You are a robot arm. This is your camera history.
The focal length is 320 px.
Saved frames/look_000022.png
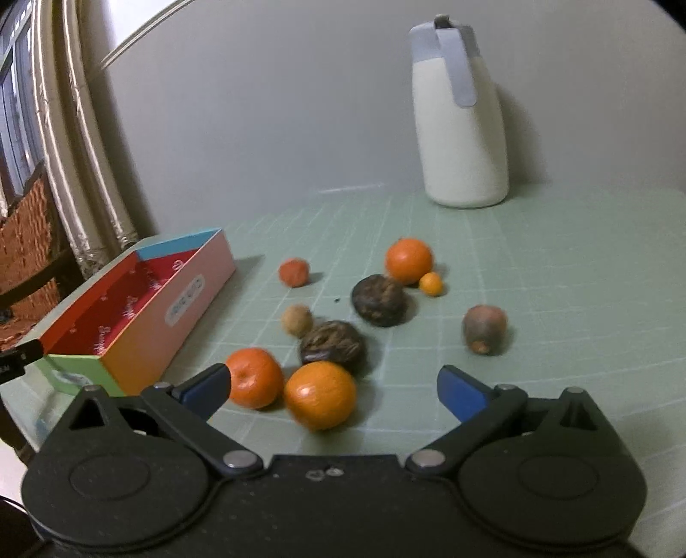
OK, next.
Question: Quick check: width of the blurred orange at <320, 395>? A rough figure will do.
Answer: 4 centimetres

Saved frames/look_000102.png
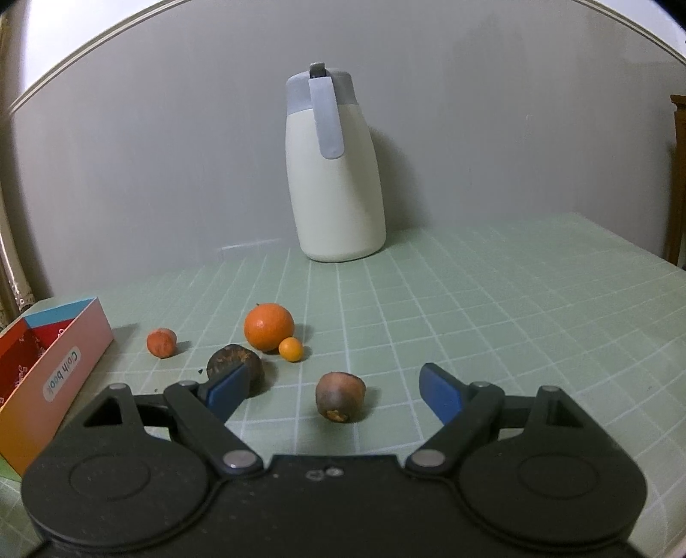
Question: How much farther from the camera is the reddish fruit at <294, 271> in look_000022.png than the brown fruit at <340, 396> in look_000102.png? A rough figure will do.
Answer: 14 centimetres

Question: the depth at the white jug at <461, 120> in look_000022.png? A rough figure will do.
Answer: 34 centimetres

